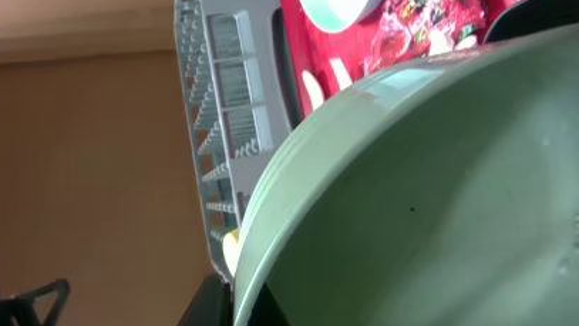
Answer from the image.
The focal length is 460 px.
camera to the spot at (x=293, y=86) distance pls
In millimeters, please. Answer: 483 millimeters.
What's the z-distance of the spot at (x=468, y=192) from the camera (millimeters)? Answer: I'd say 140 millimeters.
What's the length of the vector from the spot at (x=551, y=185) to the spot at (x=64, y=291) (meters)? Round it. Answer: roughly 0.49 meters
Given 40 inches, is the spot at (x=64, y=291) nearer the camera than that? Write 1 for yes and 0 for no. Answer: 1
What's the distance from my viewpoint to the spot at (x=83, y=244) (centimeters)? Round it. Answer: It's about 105 centimeters away.
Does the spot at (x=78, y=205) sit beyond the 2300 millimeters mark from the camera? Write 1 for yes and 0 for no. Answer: 0
